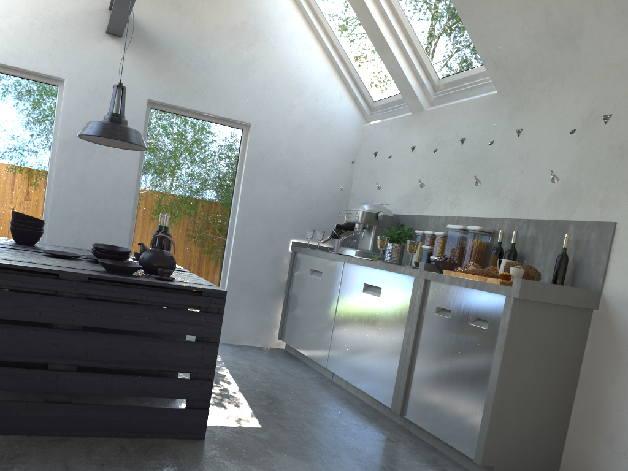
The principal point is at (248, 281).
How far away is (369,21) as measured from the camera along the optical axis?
431 cm

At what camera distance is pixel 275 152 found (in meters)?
5.17

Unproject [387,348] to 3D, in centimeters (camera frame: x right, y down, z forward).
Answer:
(96, 47, 371)

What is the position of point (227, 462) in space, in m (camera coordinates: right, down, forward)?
(-0.11, 0.87, 2.58)

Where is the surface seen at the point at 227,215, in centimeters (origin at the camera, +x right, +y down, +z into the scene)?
(-19, -63, 518)

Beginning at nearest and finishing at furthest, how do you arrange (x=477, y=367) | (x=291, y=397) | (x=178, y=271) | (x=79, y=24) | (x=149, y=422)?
(x=149, y=422)
(x=477, y=367)
(x=178, y=271)
(x=291, y=397)
(x=79, y=24)

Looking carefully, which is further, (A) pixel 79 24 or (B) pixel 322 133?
(B) pixel 322 133

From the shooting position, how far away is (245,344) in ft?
17.5

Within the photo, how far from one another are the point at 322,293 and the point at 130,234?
1.81 metres

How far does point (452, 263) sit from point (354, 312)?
1036mm

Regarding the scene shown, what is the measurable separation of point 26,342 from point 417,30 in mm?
3703

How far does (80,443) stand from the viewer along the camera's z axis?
2523 mm

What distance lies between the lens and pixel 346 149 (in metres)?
5.42

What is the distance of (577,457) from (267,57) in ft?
13.2

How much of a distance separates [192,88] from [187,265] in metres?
1.62

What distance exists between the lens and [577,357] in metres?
2.93

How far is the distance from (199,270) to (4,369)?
2842mm

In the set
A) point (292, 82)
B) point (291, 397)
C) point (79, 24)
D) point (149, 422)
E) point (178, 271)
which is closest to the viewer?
point (149, 422)

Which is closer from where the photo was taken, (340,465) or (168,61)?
(340,465)

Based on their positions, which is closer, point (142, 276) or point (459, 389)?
point (142, 276)

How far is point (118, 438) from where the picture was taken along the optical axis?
8.68 ft

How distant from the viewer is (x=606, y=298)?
9.38 ft

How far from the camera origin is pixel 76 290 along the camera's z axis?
250cm
